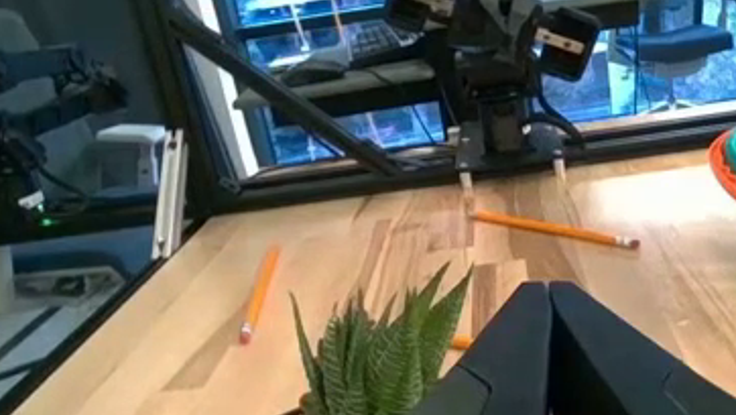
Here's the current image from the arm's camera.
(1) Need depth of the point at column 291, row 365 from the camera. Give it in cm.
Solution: 47.5 cm
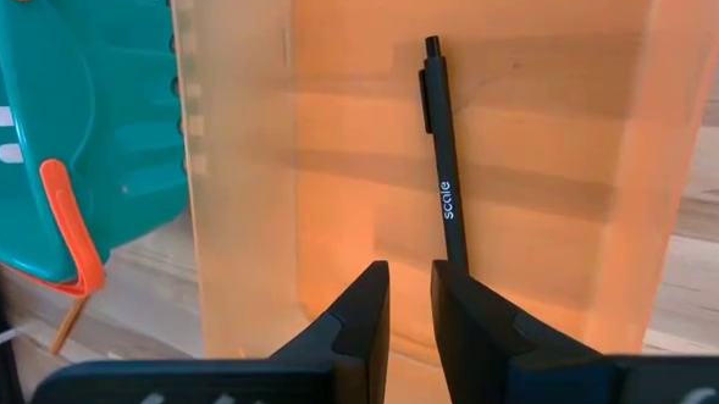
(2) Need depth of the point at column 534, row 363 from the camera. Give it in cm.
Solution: 5.5 cm
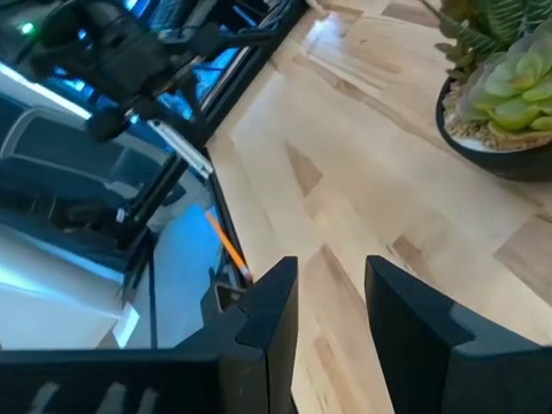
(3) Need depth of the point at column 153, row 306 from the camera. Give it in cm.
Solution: 269.4 cm
